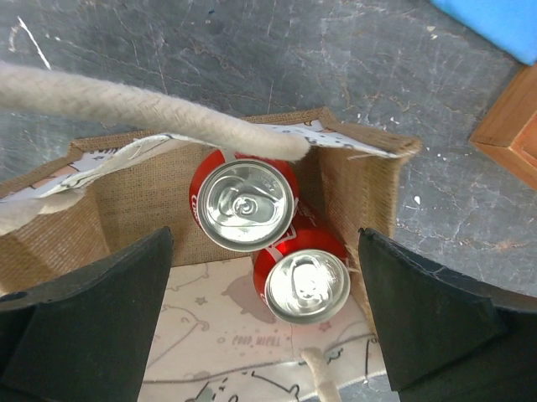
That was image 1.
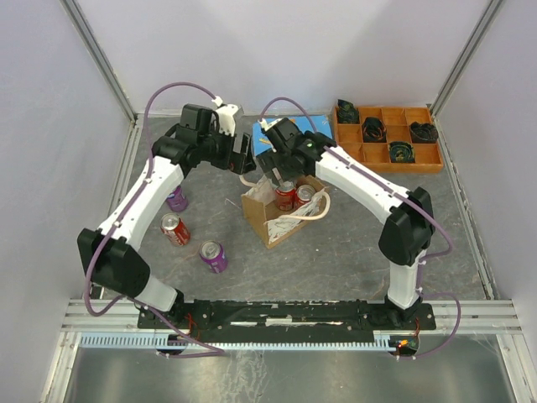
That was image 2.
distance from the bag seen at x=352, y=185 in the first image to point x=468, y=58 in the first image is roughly 7.9 in
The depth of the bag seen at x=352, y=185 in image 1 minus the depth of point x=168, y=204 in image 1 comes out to -4.3 in.
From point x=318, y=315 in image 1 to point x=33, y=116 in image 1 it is 10.5 in.
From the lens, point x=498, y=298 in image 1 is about 2.8 in away.
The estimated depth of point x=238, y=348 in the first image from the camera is 8.6 in.
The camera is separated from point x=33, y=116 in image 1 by 10.2 in.
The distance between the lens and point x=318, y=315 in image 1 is 8.2 in.
